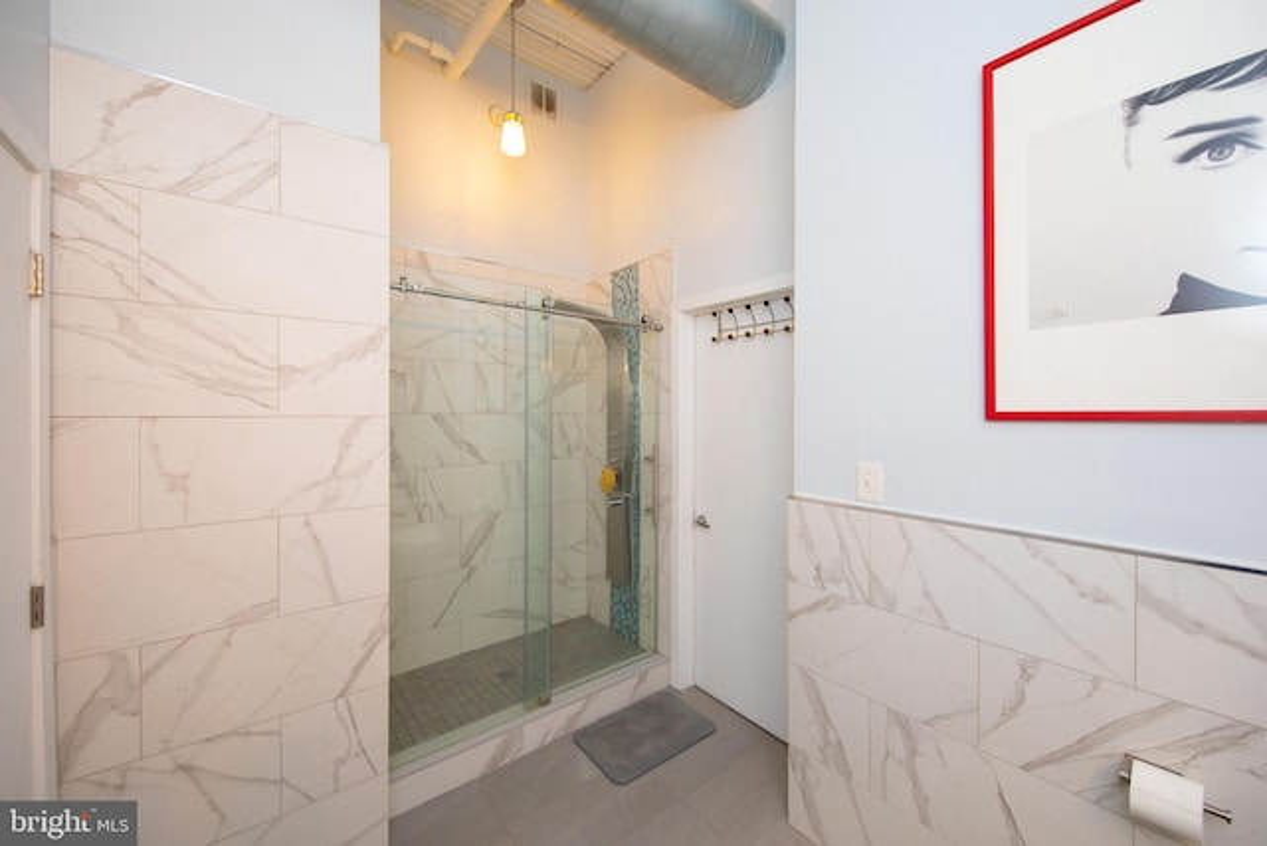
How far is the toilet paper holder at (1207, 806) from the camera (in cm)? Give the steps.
Opposite edges: (1118, 770), (1233, 815)
True span ≈ 23.8 cm
Span in pixels = sqrt((1233 - 1118)^2 + (815 - 770)^2) = 123 px
Focal length ≈ 460 px
Depth = focal length * true span / span in pixels = 460 * 23.8 / 123 = 89.0 cm
